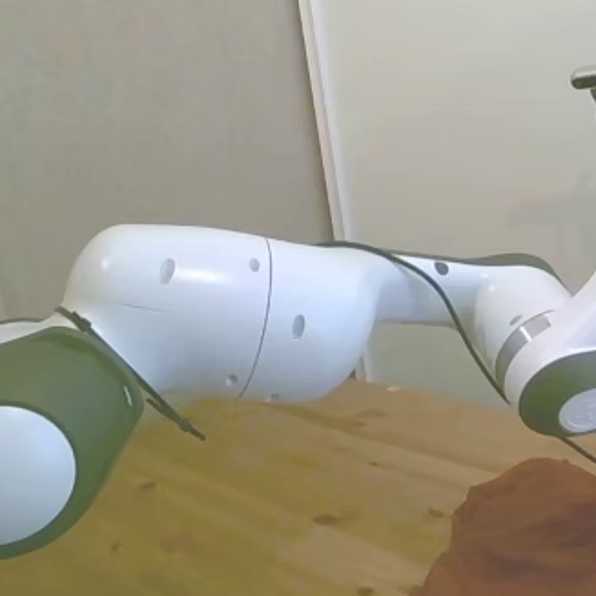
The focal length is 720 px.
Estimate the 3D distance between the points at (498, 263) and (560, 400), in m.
0.149
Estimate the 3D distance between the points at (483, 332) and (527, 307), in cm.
4.5
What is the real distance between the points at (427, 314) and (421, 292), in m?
0.026
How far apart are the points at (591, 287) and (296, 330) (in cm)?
24.4
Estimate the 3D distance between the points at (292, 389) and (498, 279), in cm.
23.9
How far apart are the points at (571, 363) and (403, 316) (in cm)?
14.2
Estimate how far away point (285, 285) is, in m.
0.426
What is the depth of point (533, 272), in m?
0.621
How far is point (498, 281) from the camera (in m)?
0.612
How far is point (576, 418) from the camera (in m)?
0.541
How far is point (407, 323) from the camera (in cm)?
60.3
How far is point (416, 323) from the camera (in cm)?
60.7
